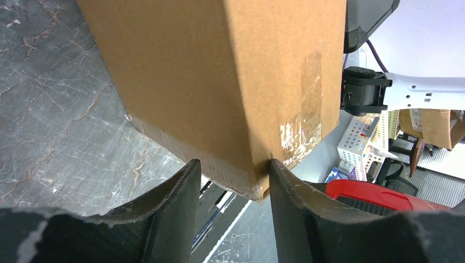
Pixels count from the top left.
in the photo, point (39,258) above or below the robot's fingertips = below
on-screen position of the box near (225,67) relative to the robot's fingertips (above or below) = above
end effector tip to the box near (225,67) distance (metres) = 0.06
